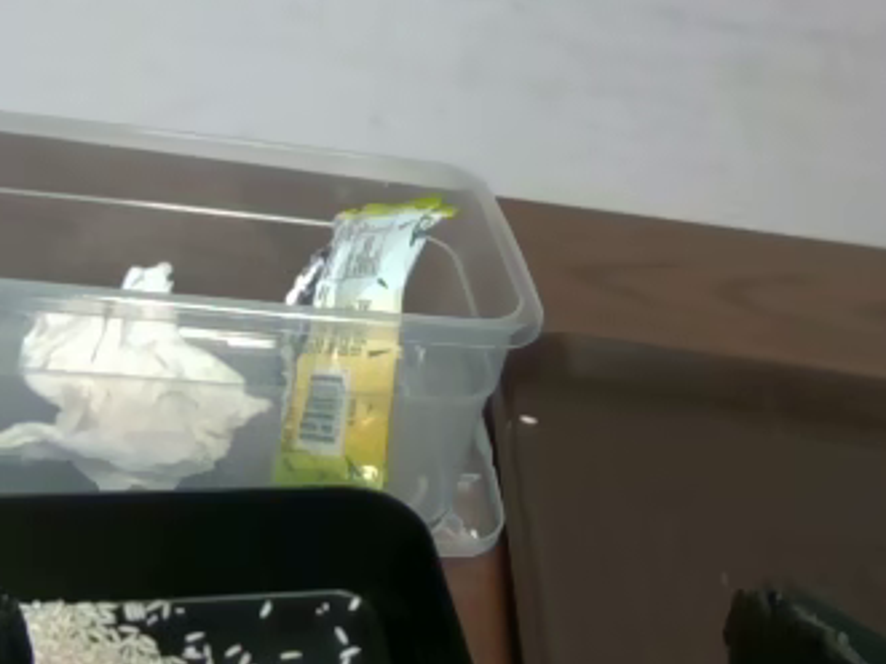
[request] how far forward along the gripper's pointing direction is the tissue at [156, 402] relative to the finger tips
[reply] roughly 17.5 centimeters
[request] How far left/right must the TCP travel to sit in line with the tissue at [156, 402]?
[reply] left by 7.1 centimeters
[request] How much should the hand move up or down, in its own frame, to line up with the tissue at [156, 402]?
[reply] down by 7.7 centimeters
